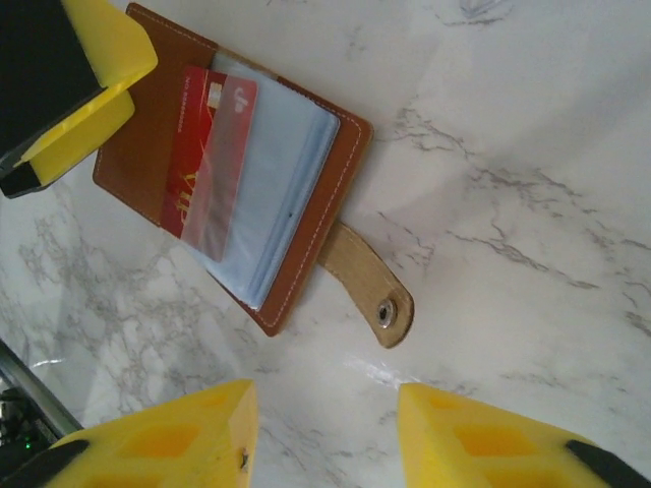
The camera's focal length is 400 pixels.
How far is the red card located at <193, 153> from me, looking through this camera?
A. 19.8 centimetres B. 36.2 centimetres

A. 19.8 centimetres

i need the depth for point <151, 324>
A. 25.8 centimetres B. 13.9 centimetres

A. 25.8 centimetres

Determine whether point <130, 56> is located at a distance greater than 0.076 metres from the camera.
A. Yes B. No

A. Yes

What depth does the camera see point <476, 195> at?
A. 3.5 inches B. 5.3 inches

B. 5.3 inches

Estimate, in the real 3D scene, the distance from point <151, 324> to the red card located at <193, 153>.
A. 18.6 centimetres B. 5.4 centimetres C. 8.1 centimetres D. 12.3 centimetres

D. 12.3 centimetres

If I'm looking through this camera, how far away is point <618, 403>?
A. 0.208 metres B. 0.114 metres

B. 0.114 metres

